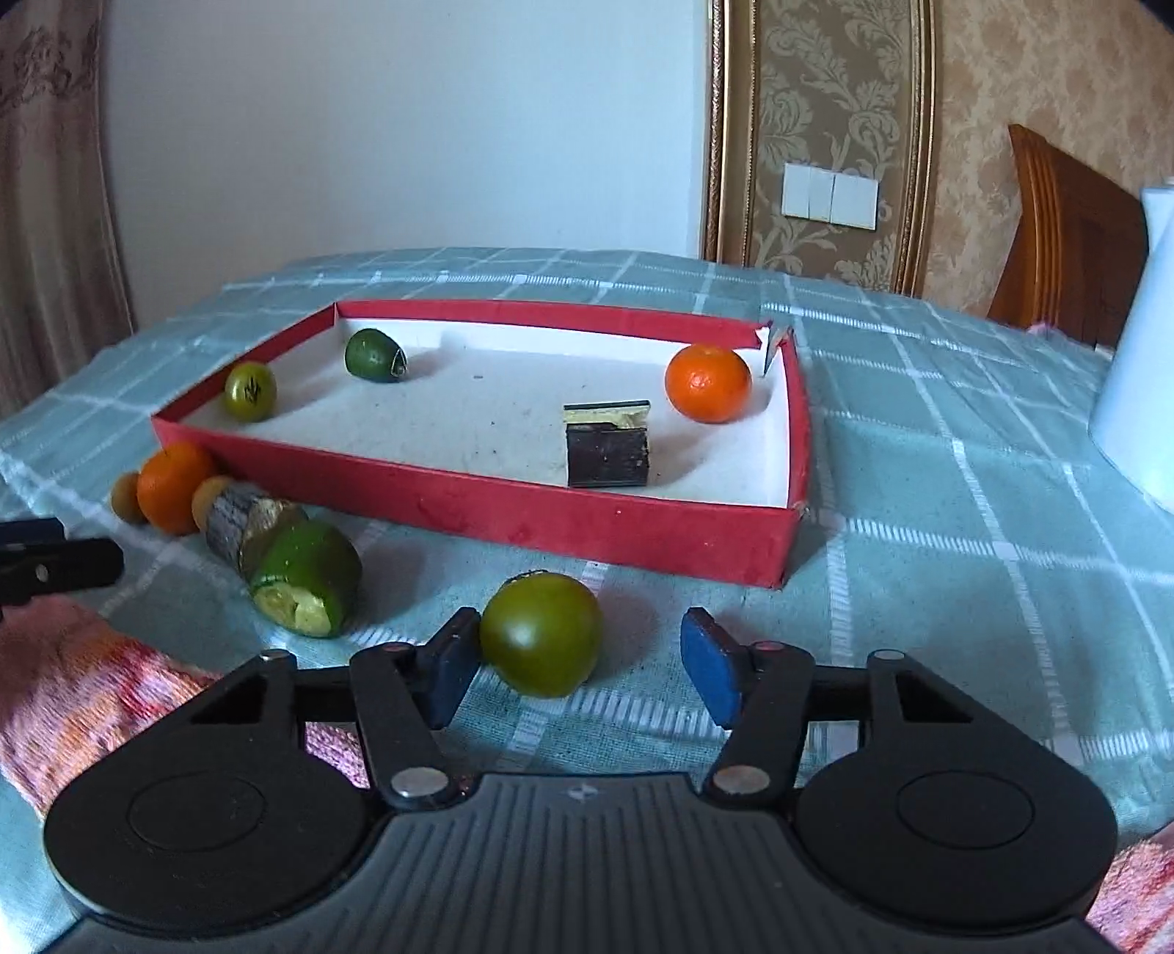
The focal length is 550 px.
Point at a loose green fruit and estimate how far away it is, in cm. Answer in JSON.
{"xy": [541, 633], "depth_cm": 13.9}
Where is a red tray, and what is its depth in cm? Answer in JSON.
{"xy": [588, 525], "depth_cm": 18.3}
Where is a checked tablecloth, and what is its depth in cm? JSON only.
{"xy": [954, 529], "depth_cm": 20.9}
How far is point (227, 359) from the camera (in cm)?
38.8
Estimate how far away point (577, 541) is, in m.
0.191
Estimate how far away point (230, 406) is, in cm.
26.7
